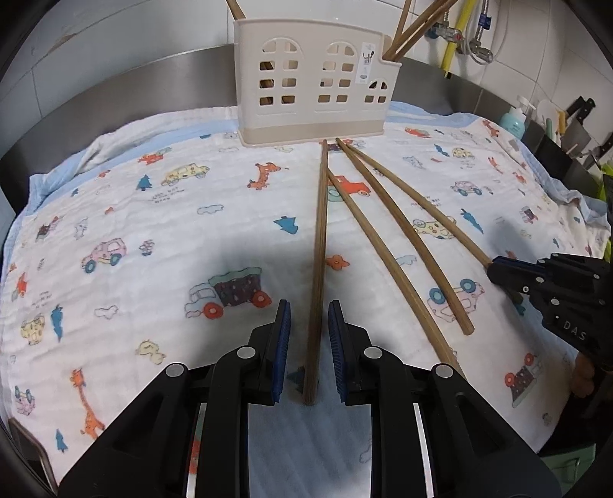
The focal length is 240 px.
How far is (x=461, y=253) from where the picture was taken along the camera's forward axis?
167 mm

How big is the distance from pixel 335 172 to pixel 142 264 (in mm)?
184

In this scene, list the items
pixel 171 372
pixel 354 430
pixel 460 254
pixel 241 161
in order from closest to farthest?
pixel 171 372 < pixel 354 430 < pixel 460 254 < pixel 241 161

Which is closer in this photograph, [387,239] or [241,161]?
[387,239]

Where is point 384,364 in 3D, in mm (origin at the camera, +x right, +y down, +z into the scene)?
(26, 40, 71)

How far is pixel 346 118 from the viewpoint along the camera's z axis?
0.808ft

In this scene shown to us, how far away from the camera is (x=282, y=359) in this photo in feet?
0.278

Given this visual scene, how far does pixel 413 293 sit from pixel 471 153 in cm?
32.3

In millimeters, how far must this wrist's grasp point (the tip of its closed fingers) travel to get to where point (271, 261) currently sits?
40

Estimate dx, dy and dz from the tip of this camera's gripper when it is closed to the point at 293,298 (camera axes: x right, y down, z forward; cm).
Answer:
(-0.9, -0.5, 0.5)

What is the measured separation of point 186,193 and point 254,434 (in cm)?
18.7

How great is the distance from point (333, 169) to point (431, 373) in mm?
195

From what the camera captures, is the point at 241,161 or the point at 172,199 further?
the point at 241,161

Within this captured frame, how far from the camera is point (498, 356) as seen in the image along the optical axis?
0.113 meters

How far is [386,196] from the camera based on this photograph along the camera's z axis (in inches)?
7.62

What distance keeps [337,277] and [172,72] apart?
324 mm

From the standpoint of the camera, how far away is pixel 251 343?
0.088 meters

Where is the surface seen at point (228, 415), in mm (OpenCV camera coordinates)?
(-22, 46, 49)

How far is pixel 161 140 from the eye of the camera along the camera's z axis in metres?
0.239

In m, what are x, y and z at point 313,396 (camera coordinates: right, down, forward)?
(0.002, 0.075, 0.102)

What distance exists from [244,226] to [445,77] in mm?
543

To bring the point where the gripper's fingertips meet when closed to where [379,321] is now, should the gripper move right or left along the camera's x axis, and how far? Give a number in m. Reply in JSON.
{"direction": "right", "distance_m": 0.041}

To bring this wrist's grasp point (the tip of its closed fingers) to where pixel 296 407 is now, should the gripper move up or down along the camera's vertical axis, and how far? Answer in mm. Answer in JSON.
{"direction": "down", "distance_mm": 44}

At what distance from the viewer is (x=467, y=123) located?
0.400m

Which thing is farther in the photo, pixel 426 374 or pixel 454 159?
pixel 454 159

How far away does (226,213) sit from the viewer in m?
0.172

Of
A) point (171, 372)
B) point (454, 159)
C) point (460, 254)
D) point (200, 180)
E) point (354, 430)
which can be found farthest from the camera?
point (454, 159)
